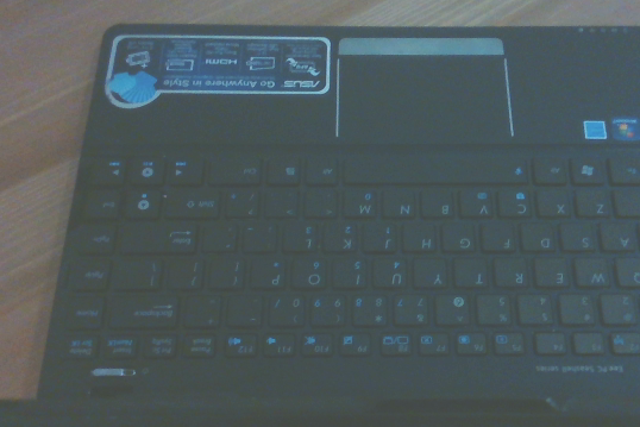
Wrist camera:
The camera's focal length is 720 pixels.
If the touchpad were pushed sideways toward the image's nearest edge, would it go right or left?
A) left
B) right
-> B
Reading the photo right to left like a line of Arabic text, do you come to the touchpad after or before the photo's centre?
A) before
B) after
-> A
